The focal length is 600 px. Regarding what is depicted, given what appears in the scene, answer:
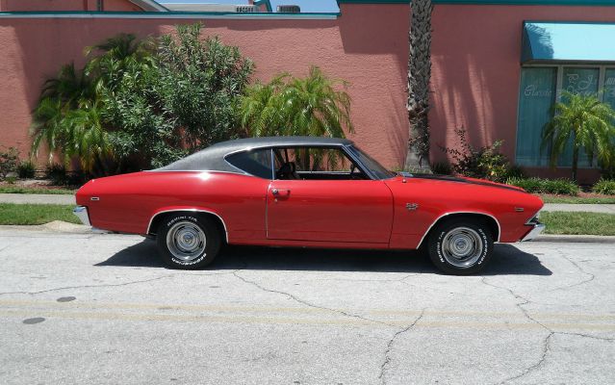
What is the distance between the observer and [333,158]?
28.8 feet

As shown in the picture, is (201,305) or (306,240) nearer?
(201,305)

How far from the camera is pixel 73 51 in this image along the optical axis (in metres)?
14.0

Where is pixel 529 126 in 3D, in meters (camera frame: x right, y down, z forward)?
(5.10, -1.51, 13.86)

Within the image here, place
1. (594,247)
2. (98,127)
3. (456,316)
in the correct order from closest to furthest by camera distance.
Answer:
1. (456,316)
2. (594,247)
3. (98,127)

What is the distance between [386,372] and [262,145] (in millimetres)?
3433

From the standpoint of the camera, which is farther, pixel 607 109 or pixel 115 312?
pixel 607 109

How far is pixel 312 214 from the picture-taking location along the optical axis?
6.54 meters

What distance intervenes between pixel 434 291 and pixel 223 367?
2.67 meters

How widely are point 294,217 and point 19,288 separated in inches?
114

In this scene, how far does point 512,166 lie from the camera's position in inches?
540

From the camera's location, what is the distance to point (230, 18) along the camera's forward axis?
44.8 feet

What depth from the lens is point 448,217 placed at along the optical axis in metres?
6.60

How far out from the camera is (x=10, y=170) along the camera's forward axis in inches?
545

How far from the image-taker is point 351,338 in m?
4.79

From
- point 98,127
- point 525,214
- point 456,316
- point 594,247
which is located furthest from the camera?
point 98,127

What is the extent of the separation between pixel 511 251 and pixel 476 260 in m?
1.56

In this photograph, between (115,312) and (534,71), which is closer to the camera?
(115,312)

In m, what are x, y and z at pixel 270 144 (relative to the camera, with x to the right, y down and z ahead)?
(-0.42, -0.54, 6.91)

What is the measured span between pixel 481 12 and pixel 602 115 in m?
3.41

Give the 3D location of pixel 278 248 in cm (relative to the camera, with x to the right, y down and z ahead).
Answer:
(-38, 74, 796)

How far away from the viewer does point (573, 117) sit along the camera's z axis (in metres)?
12.5

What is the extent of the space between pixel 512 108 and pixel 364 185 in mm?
8247
